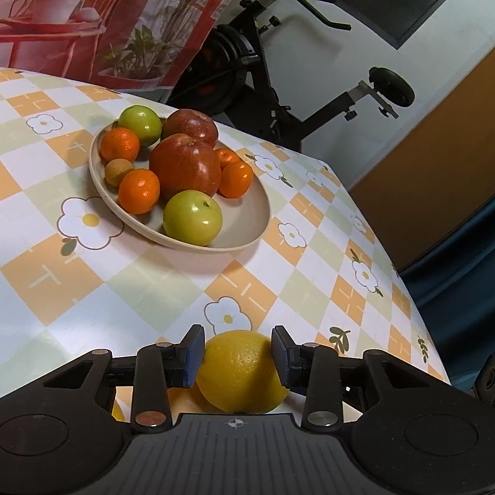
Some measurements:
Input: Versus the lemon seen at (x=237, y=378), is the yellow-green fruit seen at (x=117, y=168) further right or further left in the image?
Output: left
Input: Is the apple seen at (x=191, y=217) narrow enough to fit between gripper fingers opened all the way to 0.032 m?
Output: no
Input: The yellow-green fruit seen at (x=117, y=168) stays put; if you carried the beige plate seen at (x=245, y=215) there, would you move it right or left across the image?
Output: left
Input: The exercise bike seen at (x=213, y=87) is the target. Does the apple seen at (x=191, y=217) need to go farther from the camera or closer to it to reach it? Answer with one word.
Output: farther
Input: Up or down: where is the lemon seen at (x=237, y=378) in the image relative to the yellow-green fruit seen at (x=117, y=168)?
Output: down
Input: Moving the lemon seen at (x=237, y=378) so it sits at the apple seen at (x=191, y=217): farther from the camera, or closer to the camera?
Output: farther
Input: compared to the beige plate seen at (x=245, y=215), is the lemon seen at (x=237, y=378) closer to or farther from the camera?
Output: closer
